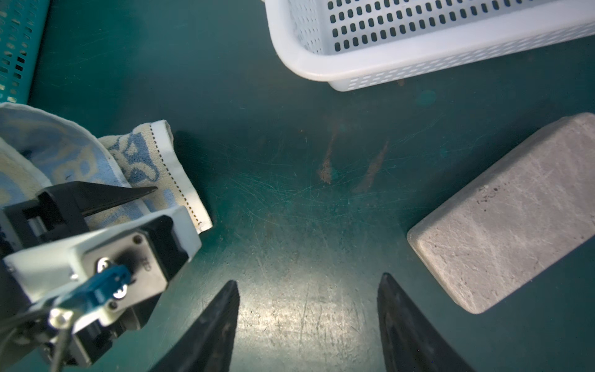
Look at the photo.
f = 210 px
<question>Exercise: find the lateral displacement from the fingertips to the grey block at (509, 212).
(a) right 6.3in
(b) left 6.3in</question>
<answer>a</answer>
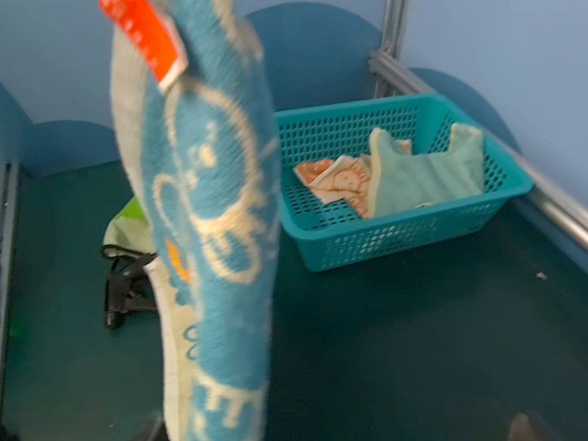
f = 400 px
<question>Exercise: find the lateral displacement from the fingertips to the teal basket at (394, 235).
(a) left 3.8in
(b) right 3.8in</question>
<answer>b</answer>
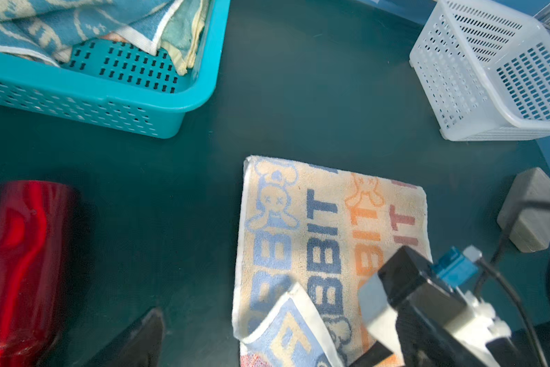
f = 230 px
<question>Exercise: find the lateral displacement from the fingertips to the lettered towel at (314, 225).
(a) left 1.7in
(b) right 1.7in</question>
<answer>b</answer>
